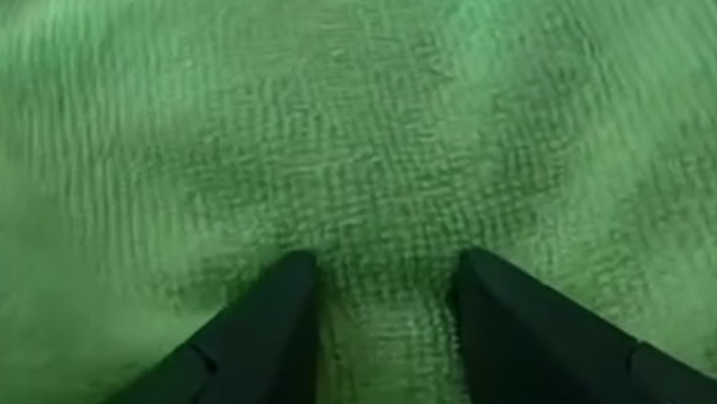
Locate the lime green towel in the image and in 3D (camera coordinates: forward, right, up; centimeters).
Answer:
(350, 88), at (12.1, -0.1, 1.9)

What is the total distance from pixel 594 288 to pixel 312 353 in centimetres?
4.4

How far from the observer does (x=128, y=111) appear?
119 mm

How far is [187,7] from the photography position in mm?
126

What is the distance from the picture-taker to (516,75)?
4.77 inches

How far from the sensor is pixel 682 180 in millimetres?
111

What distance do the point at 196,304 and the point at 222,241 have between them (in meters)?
0.010

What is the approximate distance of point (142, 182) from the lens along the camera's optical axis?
11.6cm

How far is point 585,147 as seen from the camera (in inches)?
4.60

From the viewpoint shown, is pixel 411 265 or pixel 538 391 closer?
pixel 538 391

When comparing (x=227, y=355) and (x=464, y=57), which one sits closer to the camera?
(x=227, y=355)

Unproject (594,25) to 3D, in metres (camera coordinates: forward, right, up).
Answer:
(0.123, 0.040, 0.030)

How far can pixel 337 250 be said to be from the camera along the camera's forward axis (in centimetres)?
11.3

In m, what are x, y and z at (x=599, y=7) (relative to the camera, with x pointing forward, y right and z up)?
(0.124, 0.041, 0.033)

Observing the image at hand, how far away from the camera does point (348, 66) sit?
0.123 meters

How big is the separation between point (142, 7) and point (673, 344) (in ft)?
0.330

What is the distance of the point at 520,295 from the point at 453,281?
2.2 cm
